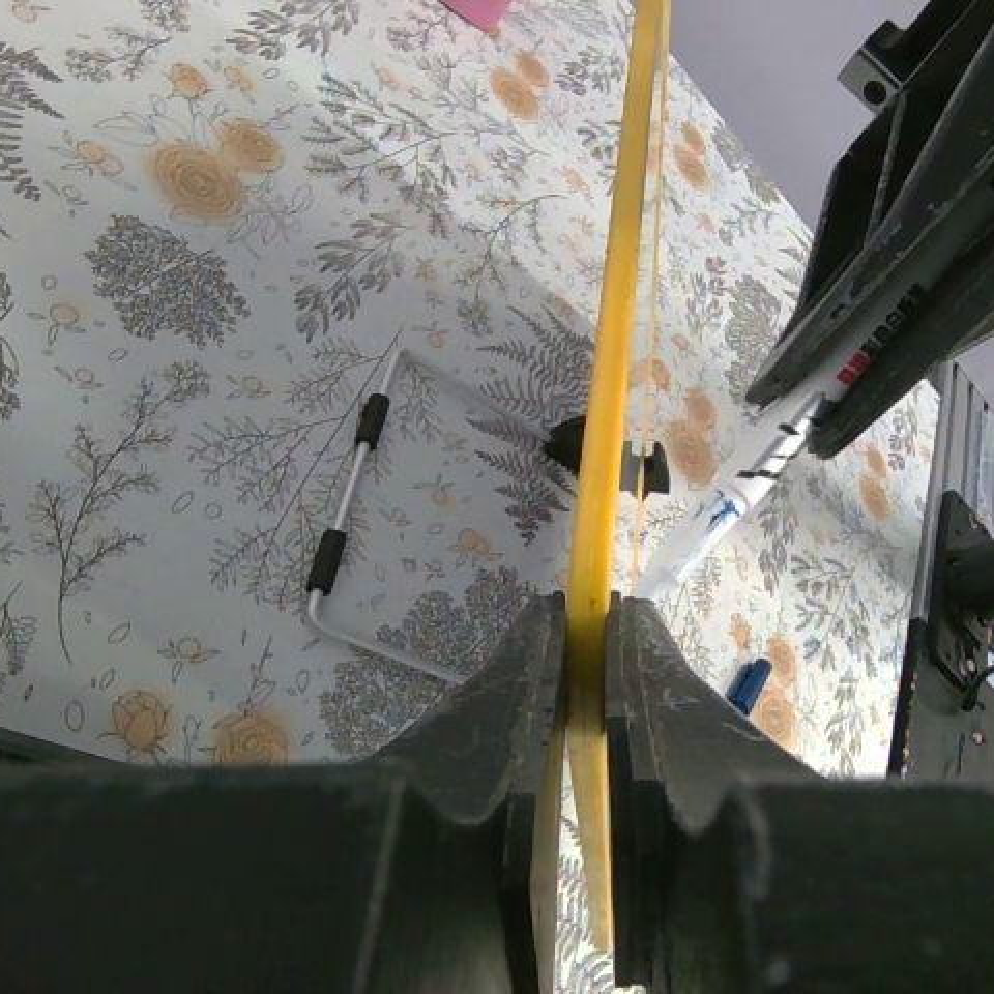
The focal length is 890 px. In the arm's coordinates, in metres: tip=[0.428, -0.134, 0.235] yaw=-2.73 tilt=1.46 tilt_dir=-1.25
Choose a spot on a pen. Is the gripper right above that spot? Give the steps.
Pen: at (754, 466)
Going straight down, the gripper lands at: (175, 832)
Offset right in the image ≈ 0.026 m
Offset up in the image ≈ 0.034 m
Image right, in the arm's axes = (cos(yaw), sin(yaw)) = (cos(-2.73), sin(-2.73)) = (-0.916, -0.400)
Image up, in the arm's axes = (-sin(yaw), cos(yaw)) = (0.400, -0.916)
Move = offset right * image right + offset up * image up = 0.026 * (-0.916, -0.400) + 0.034 * (0.400, -0.916) = (-0.010, -0.042) m
New position = tip + move = (0.428, -0.134) + (-0.010, -0.042) = (0.418, -0.176) m
Length of the move = sqrt((-0.010)^2 + (-0.042)^2) = 0.043 m
Lined up (within 0.02 m)? 0.043 >= 0.02, so no
